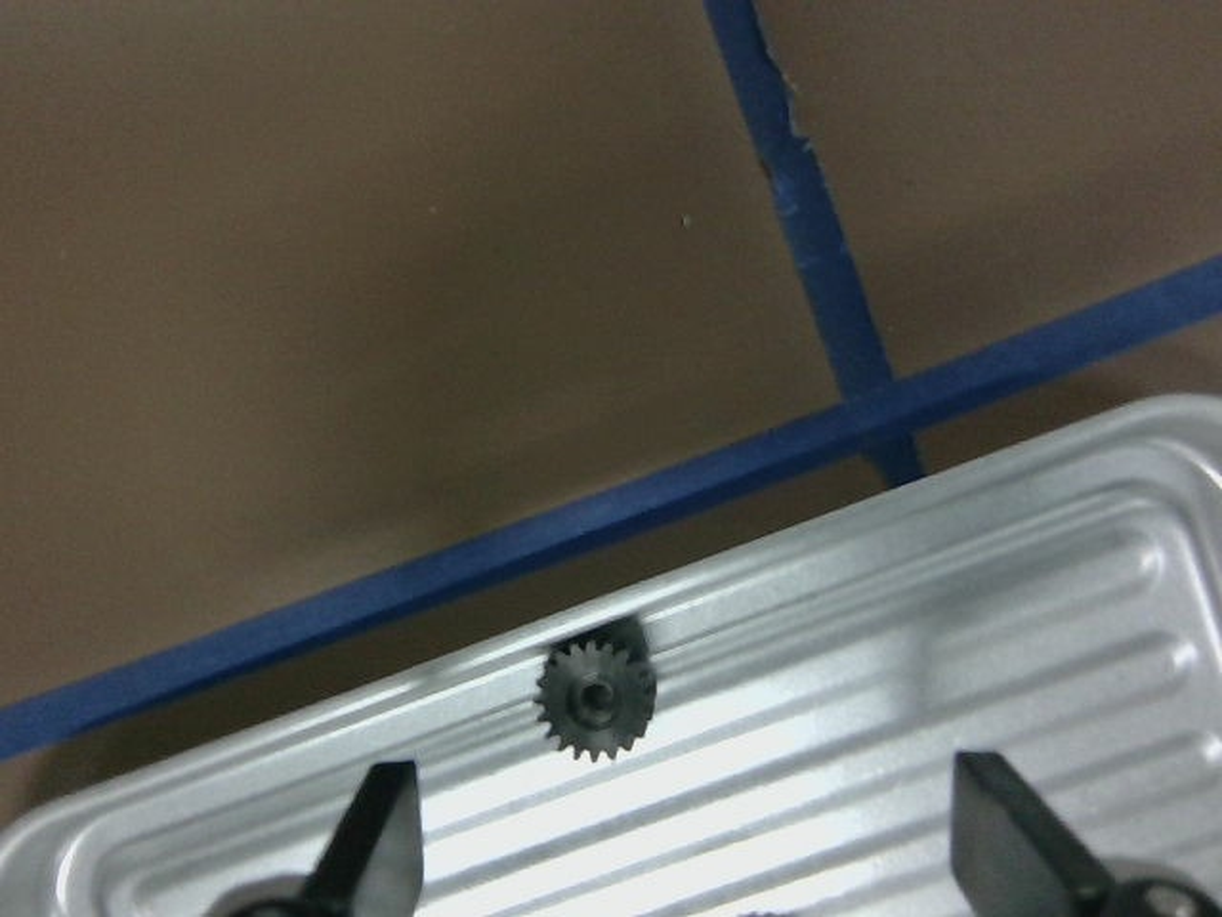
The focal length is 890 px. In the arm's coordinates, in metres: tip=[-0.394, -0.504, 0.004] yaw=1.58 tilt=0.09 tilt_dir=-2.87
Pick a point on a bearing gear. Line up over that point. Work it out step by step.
Bearing gear: at (592, 698)
Going straight down, the gripper lands at: (677, 758)
Gap right in the image ≈ -0.016 m
Gap up in the image ≈ 0.014 m
Image right, in the arm's axes = (cos(yaw), sin(yaw)) = (cos(1.58), sin(1.58)) = (-0.009, 1.000)
Image up, in the arm's axes = (-sin(yaw), cos(yaw)) = (-1.000, -0.009)
Move = gap right × image right + gap up × image up = -0.016 × (-0.009, 1.000) + 0.014 × (-1.000, -0.009) = (-0.014, -0.016) m
New position = tip + move = (-0.394, -0.504) + (-0.014, -0.016) = (-0.408, -0.520) m
Distance to move = √((-0.014)² + (-0.016)²) = 0.021 m
Lined up before moving (within 0.02 m)? 0.021 ≥ 0.02, so no
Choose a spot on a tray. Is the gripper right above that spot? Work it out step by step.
Tray: at (1072, 469)
Going straight down, the gripper lands at: (677, 758)
Gap right in the image ≈ 0.073 m
Gap up in the image ≈ 0.054 m
Image right, in the arm's axes = (cos(yaw), sin(yaw)) = (cos(1.58), sin(1.58)) = (-0.009, 1.000)
Image up, in the arm's axes = (-sin(yaw), cos(yaw)) = (-1.000, -0.009)
Move = gap right × image right + gap up × image up = 0.073 × (-0.009, 1.000) + 0.054 × (-1.000, -0.009) = (-0.055, 0.073) m
New position = tip + move = (-0.394, -0.504) + (-0.055, 0.073) = (-0.449, -0.431) m
Distance to move = √((-0.055)² + 0.073²) = 0.091 m
Lined up (within 0.02 m)? 0.091 ≥ 0.02, so no
